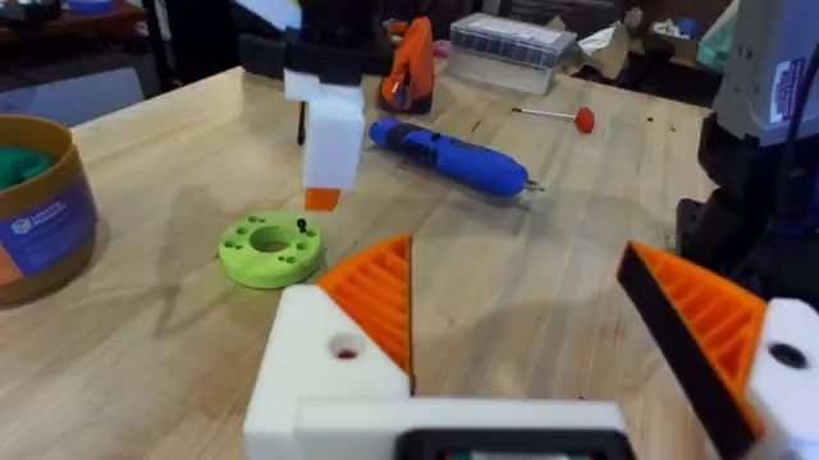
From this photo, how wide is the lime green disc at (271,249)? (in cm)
8.6
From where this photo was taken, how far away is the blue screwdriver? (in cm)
51.9
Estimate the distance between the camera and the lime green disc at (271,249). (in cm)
42.5
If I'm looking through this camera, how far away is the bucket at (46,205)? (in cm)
32.7
